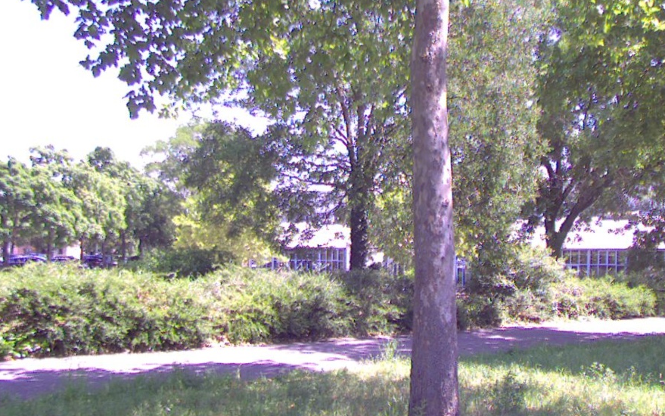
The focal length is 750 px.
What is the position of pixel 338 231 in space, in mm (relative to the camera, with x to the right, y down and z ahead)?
(224, 774, 24561)

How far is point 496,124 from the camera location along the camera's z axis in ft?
54.6

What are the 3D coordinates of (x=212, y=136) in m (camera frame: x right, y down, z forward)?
(-3.75, -2.13, 23.87)

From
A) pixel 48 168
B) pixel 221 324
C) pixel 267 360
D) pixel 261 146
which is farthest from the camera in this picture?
pixel 48 168

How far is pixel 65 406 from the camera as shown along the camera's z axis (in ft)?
22.2

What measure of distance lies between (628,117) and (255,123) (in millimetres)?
11242

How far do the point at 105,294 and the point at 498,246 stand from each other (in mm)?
9165

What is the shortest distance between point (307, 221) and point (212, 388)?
16.7 m

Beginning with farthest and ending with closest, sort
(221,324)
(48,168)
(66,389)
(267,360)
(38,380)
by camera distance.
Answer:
(48,168)
(221,324)
(267,360)
(38,380)
(66,389)

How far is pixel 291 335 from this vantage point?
46.5 feet

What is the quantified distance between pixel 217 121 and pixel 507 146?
30.0 ft

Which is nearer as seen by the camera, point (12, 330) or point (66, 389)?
point (66, 389)

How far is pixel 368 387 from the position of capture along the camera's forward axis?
8.40 m

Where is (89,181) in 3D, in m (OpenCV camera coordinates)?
(-20.67, -2.11, 64.96)

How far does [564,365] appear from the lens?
390 inches

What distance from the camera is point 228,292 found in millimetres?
14206

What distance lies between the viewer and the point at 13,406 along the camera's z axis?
6.45 m

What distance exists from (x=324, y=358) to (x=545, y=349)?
147 inches

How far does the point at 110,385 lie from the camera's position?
7.73m

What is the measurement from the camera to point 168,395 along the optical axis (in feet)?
24.3

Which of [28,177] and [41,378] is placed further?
[28,177]

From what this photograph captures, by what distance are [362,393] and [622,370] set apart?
4300 millimetres

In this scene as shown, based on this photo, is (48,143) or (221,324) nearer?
(221,324)
